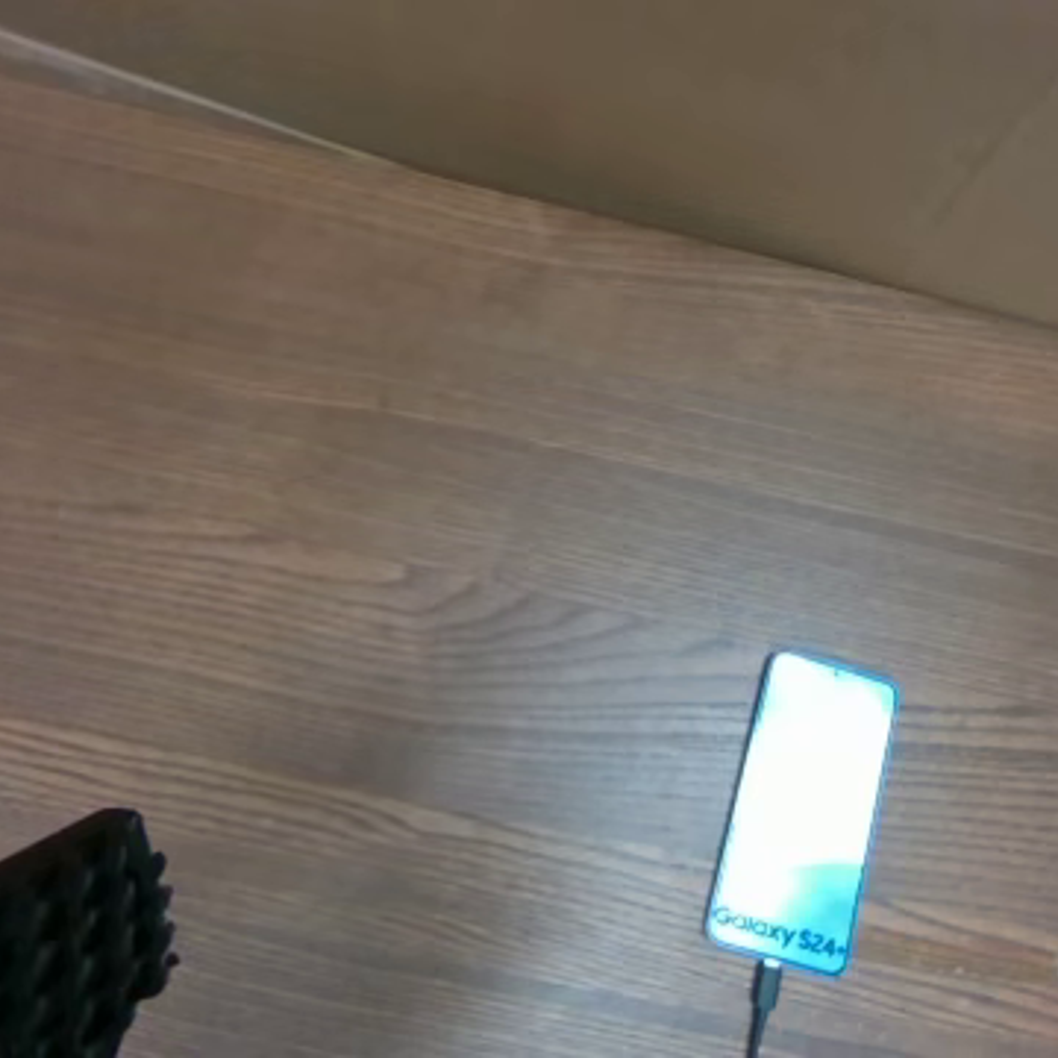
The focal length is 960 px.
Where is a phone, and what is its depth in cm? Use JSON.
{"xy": [794, 847], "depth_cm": 50.3}
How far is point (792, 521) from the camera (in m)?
0.567
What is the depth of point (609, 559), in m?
0.545
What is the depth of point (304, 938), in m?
0.466
